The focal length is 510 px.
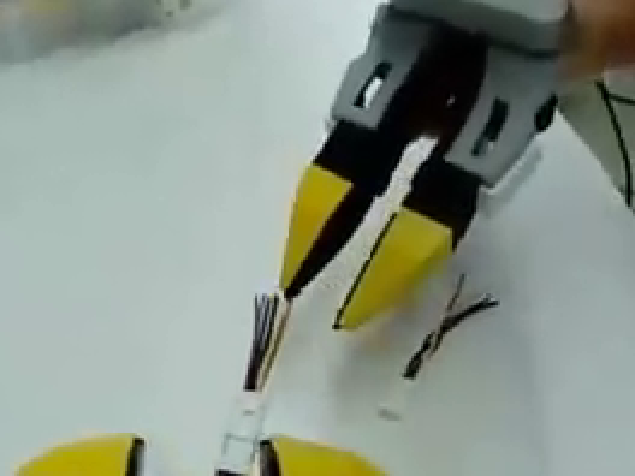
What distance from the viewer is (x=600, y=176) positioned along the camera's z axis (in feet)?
1.206

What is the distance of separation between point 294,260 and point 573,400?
0.457 ft

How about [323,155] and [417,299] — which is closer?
[323,155]

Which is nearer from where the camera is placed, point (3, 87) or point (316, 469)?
point (316, 469)

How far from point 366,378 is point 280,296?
60 mm

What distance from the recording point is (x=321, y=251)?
187 millimetres

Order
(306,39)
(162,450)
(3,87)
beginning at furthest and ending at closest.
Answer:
(306,39)
(3,87)
(162,450)

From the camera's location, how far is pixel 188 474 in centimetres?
15.8

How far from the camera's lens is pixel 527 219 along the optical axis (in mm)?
307

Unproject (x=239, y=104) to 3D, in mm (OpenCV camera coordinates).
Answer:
(-65, -113, 417)

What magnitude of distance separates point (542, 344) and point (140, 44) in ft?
1.809

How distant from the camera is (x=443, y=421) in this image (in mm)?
186

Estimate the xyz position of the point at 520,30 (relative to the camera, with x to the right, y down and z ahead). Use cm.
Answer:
(8.1, -7.6, 17.1)

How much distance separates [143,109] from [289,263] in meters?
0.280

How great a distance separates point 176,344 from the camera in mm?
206

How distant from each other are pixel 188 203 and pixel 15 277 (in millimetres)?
110

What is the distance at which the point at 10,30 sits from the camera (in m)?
0.531

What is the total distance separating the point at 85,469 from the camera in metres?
0.080

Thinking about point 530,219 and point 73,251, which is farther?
point 530,219

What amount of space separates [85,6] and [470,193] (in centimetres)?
59.5

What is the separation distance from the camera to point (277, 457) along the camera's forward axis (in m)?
0.103

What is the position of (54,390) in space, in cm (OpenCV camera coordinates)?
(-10.2, 6.3, 17.6)

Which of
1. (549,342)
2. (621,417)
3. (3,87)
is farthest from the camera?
(3,87)
